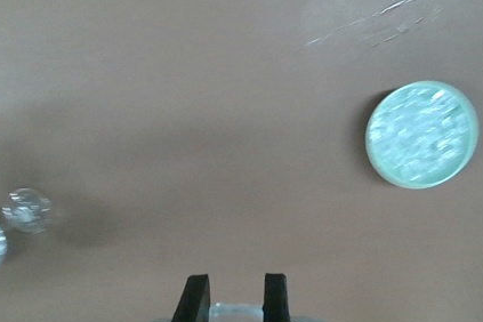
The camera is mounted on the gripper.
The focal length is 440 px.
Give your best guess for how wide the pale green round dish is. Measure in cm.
13.9 centimeters
